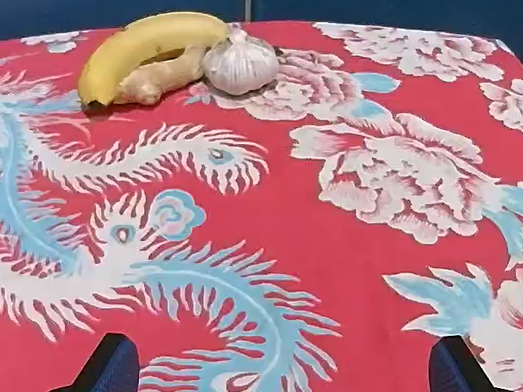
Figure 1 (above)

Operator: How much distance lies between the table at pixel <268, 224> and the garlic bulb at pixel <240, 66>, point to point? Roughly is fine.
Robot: ~13 cm.
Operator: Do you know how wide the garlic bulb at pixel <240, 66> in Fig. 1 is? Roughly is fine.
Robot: ~5 cm.
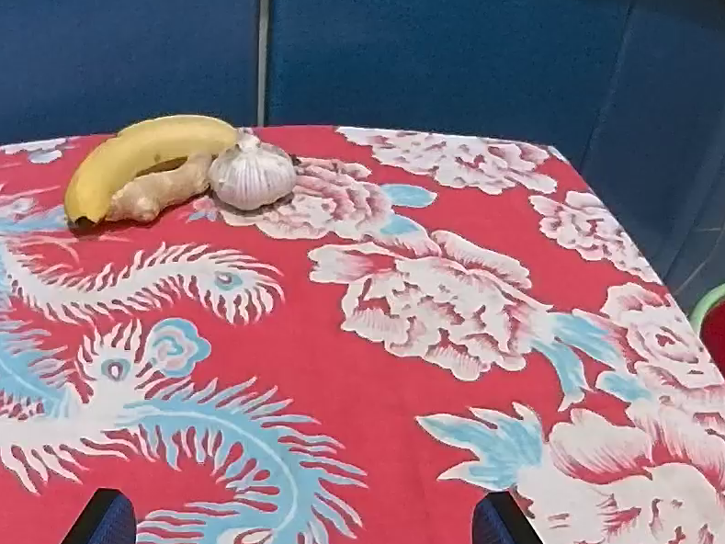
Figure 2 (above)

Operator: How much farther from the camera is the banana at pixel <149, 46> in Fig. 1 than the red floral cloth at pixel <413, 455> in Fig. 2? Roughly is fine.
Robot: 13 cm.
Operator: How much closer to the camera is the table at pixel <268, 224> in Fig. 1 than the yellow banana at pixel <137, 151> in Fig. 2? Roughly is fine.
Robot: 9 cm.
